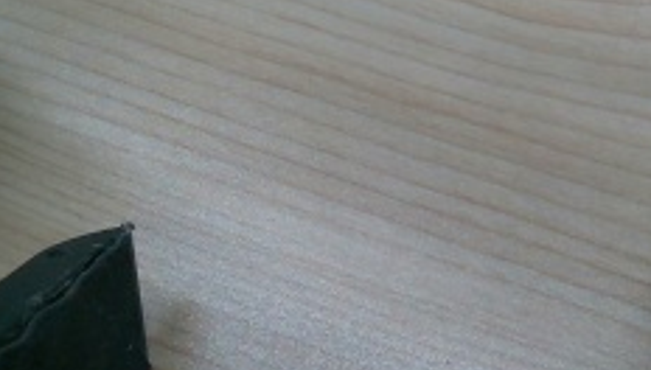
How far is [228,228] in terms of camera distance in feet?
0.36

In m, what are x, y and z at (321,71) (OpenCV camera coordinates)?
(-0.001, -0.023, 0.124)

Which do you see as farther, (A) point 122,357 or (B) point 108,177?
(B) point 108,177

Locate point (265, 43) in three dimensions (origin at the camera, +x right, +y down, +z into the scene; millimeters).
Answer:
(-12, -29, 129)

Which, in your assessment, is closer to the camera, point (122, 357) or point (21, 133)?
point (122, 357)

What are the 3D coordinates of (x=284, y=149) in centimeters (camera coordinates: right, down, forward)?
(-0.7, -0.6, 11.6)

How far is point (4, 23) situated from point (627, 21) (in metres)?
0.13

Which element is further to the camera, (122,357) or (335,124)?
(335,124)

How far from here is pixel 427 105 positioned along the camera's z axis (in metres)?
0.12

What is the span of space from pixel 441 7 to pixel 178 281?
78 millimetres

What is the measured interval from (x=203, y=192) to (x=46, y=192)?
2.9 cm

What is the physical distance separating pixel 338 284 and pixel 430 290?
1.5 cm

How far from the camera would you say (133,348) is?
0.276ft

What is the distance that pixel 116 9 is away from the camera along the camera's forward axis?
137 mm

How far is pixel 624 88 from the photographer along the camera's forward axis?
4.57 inches

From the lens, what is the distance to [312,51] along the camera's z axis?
0.13 metres

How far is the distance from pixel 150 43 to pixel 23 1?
1.27 inches

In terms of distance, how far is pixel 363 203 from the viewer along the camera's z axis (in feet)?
0.36

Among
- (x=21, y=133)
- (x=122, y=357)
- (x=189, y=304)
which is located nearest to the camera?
(x=122, y=357)

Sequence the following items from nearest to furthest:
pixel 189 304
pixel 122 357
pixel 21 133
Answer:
1. pixel 122 357
2. pixel 189 304
3. pixel 21 133

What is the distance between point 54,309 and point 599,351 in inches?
3.04

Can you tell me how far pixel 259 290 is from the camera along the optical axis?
102mm

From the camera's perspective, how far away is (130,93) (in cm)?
12.5
